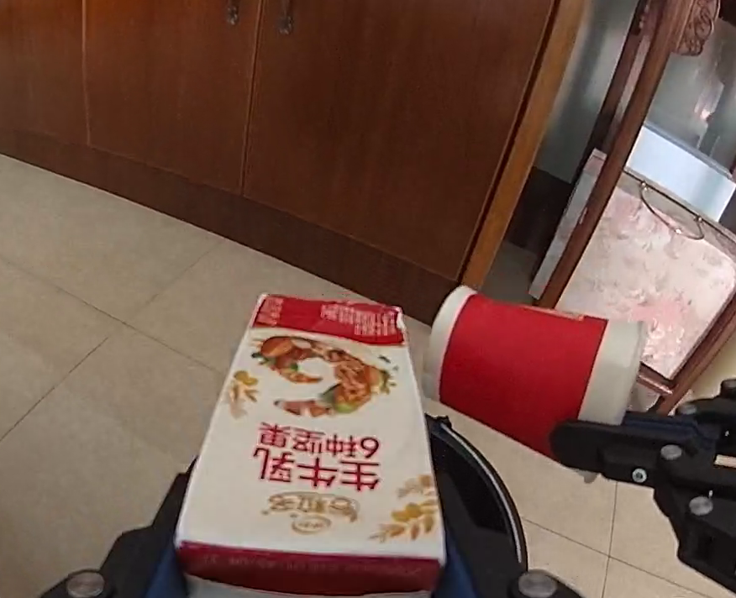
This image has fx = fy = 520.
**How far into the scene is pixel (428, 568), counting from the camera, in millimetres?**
84

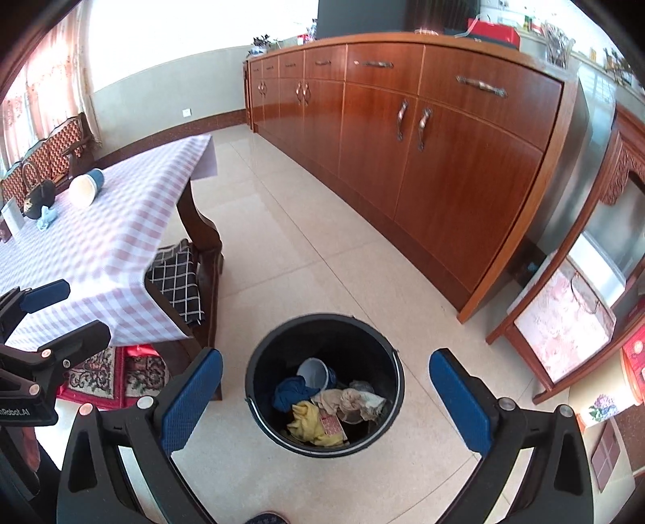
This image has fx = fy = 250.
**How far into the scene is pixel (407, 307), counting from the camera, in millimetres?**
741

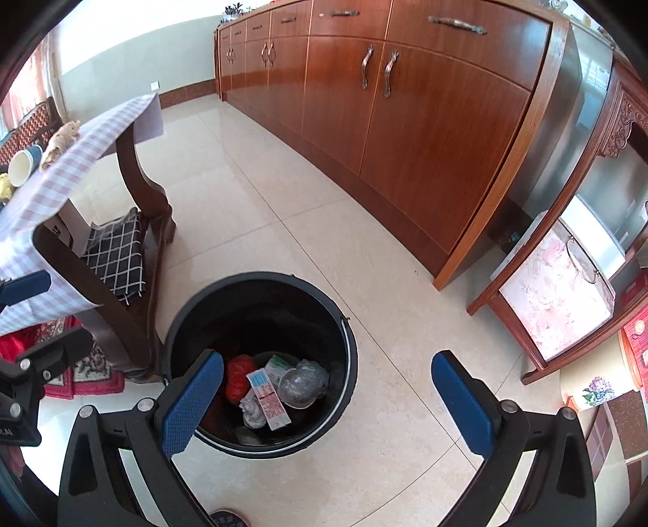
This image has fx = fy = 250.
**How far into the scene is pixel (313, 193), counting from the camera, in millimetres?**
861

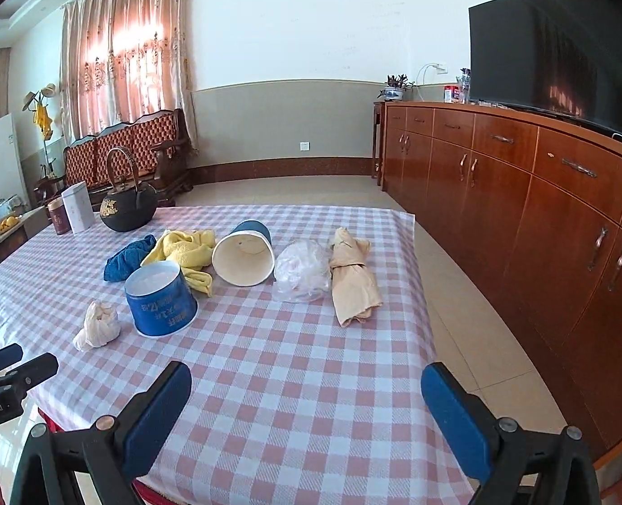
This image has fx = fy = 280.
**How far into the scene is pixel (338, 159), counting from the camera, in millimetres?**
2651

